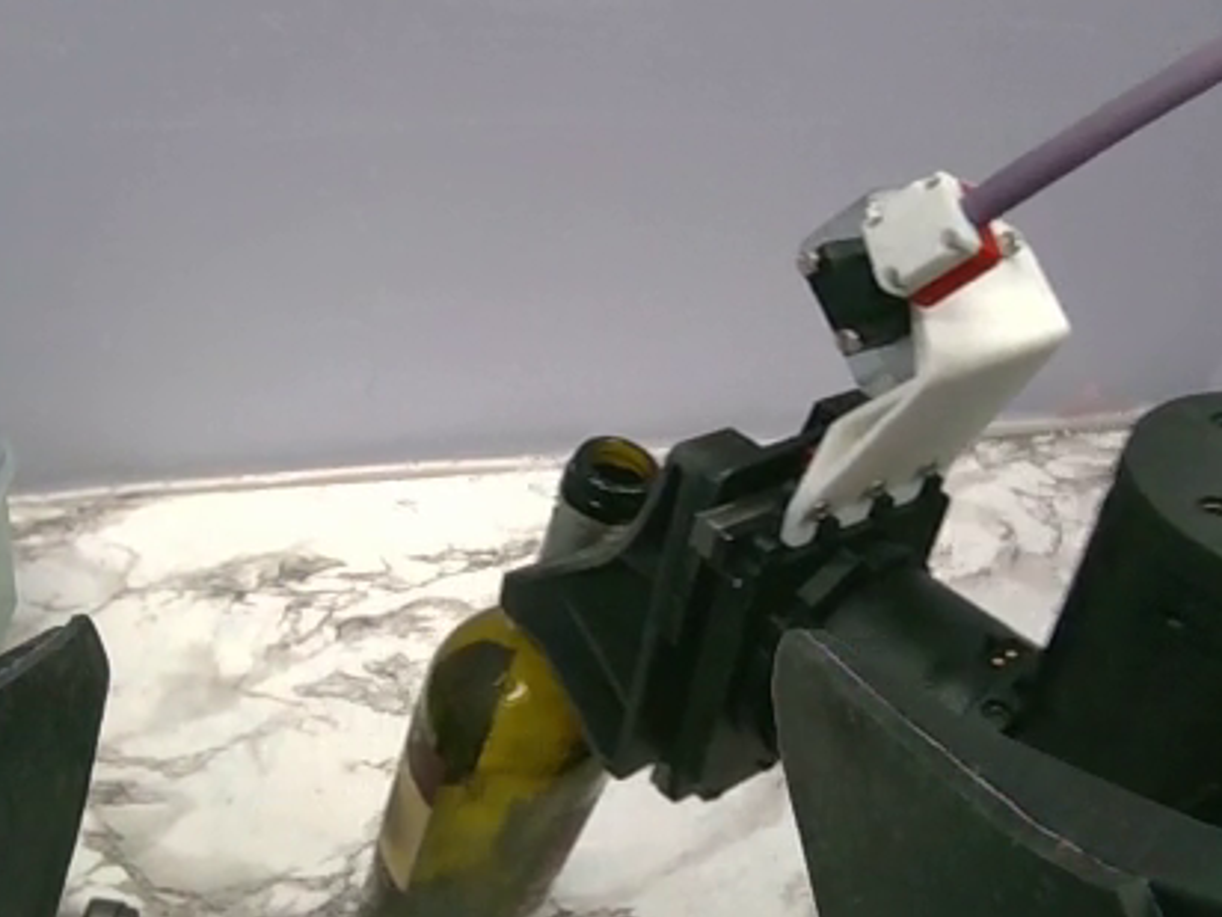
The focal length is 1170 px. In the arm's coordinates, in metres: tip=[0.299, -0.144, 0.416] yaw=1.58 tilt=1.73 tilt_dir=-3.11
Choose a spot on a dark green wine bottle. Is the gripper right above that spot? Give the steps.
Dark green wine bottle: at (496, 784)
Where the gripper would land: below the image
Offset right in the image: about 0.033 m
Offset up in the image: about 0.141 m
Image right, in the arm's axes = (cos(yaw), sin(yaw)) = (cos(1.58), sin(1.58)) = (-0.009, 1.000)
Image up, in the arm's axes = (-sin(yaw), cos(yaw)) = (-1.000, -0.009)
Move = offset right * image right + offset up * image up = 0.033 * (-0.009, 1.000) + 0.141 * (-1.000, -0.009) = (-0.141, 0.032) m
Target = tip + move = (0.299, -0.144) + (-0.141, 0.032) = (0.158, -0.112) m
Distance to move = sqrt((-0.141)^2 + 0.032^2) = 0.145 m
Lined up (within 0.02 m)? 0.145 >= 0.02, so no
